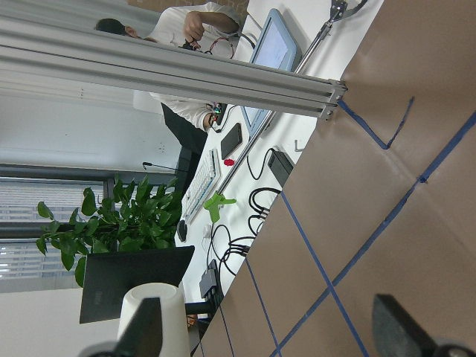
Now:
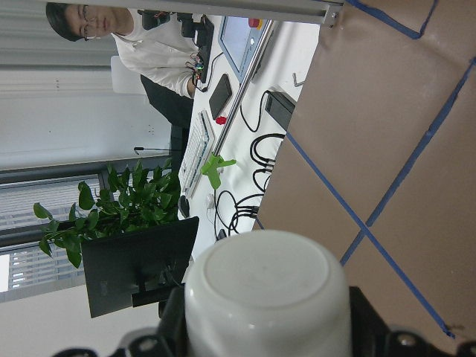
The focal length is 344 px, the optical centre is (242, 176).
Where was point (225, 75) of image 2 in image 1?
[239, 124]
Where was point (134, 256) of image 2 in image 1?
[131, 273]
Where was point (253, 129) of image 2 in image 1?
[256, 177]
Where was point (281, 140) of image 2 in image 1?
[276, 195]
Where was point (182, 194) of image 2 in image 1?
[182, 219]
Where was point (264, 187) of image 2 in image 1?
[256, 231]
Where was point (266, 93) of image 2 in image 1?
[270, 150]
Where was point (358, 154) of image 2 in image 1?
[333, 225]
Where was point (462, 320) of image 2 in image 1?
out of view
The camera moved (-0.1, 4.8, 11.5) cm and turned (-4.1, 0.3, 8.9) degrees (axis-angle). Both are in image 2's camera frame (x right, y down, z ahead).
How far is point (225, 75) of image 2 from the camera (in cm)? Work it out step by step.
In image 1: (239, 124)
Lens distortion: small
With the camera's turn undone = (239, 124) rotated by (4.1, -0.3, -8.9) degrees = (227, 100)
Shift in y = 100 − 75 = 25 px
Pixels from centre = 100 − 176 = -76 px
Depth = (focal length × move down − pixels from centre × move ahead) ÷ shift = (344 × 4.8 − (-76) × 11.5) ÷ 25 = (1651.2 − (-874)) ÷ 25 = 2525.2 ÷ 25 = 101.0 cm
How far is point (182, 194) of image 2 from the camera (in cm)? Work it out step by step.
In image 1: (182, 219)
Lens distortion: small
With the camera's turn undone = (182, 219) rotated by (4.1, -0.3, -8.9) degrees = (186, 203)
Shift in y = 203 − 194 = 9 px, too small to triangulate
Depth ≈ 154.0 cm
